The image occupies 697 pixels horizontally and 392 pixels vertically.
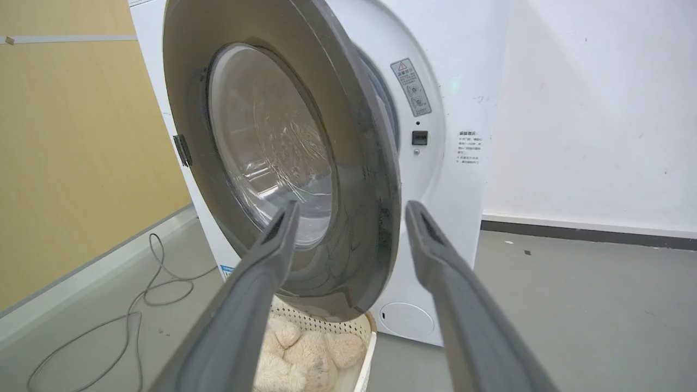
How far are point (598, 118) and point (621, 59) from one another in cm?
15.4

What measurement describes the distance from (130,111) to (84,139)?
0.592ft

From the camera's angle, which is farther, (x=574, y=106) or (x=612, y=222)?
(x=612, y=222)

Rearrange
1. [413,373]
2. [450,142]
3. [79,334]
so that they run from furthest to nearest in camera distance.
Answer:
[79,334]
[413,373]
[450,142]

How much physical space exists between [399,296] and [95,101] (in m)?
1.11

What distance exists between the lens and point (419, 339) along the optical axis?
57.7 centimetres

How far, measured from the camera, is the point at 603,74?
2.158 ft

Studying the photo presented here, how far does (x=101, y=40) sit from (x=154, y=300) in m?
0.87

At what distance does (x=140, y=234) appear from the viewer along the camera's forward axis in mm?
1023

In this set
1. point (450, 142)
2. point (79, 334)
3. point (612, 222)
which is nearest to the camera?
point (450, 142)

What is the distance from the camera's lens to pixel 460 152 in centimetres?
37.2

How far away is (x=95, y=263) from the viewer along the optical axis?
897mm

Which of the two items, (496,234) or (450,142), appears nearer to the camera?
(450,142)

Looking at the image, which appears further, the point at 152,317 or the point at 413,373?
the point at 152,317

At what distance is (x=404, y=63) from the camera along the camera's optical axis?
1.190 feet

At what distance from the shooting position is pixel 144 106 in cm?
98.4

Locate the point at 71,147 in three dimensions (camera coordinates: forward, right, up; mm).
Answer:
(800, -874, 151)

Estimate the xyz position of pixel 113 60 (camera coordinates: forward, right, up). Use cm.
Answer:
(86.9, -80.1, 46.3)

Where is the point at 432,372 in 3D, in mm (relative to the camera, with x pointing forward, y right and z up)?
(546, 179, -373)

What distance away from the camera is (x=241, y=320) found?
64 mm

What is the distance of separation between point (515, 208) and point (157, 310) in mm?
1168

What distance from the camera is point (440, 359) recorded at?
0.56 meters

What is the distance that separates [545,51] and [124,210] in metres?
1.45
